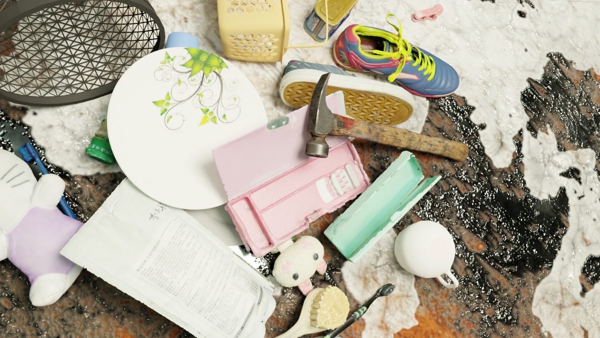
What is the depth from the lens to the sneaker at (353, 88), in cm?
70.6
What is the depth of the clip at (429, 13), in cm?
80.2
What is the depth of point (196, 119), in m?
0.600
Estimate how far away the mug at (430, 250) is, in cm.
69.0
